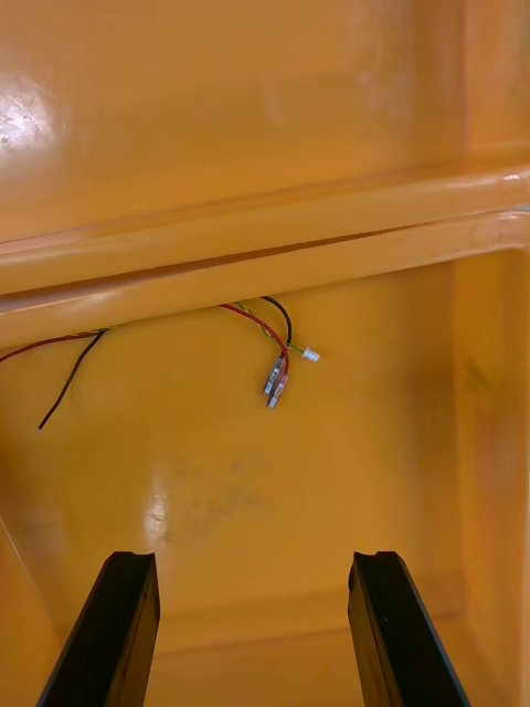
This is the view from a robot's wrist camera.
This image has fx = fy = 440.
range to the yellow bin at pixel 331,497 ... 28.3 centimetres
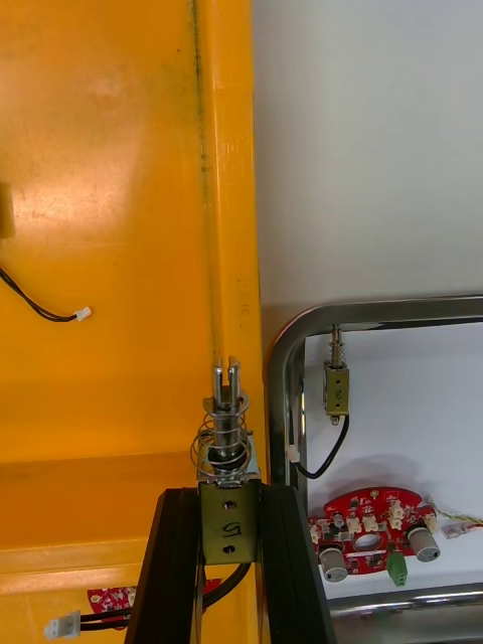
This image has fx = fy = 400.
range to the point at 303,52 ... 20.6 centimetres
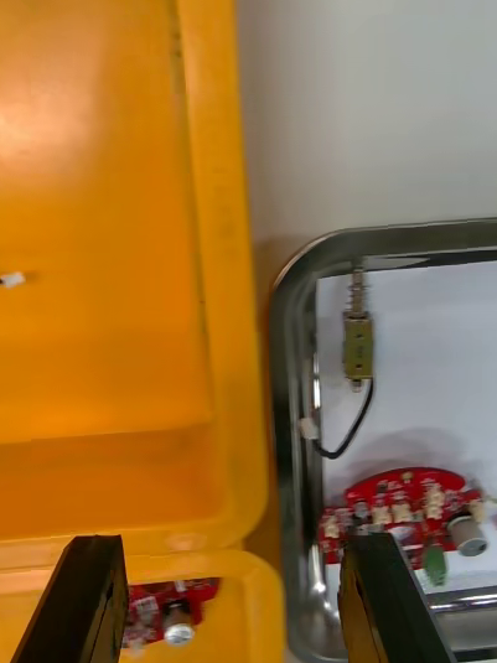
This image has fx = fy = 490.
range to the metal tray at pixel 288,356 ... 23.0 centimetres
